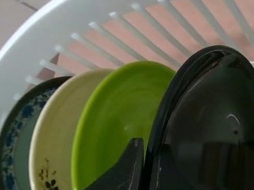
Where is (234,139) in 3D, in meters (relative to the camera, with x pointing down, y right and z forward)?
(0.027, 0.066, 0.183)

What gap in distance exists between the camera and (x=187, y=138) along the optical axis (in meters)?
0.15

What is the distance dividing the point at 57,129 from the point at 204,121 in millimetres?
115

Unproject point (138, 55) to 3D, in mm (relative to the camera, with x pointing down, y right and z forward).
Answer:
(-36, 11, 285)

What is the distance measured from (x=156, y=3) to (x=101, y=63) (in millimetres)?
98

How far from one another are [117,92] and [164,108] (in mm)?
80

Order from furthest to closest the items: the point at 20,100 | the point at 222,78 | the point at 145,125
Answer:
the point at 20,100 > the point at 145,125 > the point at 222,78

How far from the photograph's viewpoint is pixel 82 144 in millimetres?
190

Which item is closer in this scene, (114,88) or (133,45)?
(114,88)

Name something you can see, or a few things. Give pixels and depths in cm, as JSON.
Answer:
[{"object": "cream plate", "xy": [51, 154], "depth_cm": 22.9}, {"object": "lime green plate", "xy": [113, 119], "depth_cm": 21.1}, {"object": "black plate", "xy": [216, 126], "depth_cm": 17.1}]

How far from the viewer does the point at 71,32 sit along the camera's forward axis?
0.26 metres

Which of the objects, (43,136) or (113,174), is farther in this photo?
(43,136)

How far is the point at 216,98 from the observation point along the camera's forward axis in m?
0.17

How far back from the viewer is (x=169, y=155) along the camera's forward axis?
120 millimetres

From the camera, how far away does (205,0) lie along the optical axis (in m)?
0.20

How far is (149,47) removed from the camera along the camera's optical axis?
270 mm

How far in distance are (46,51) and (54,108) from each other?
7.1 centimetres

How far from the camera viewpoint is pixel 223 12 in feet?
0.66
